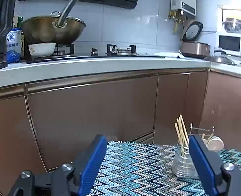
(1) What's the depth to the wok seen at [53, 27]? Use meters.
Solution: I'd estimate 0.513 m.
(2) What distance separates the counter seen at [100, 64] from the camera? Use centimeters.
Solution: It's 51.3 cm away.
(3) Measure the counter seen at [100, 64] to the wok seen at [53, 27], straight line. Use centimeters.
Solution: approx 25.8 cm
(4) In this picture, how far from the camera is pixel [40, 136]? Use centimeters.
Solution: Estimated at 45.7 cm.
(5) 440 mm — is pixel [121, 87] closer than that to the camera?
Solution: No
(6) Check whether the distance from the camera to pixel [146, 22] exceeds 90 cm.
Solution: Yes
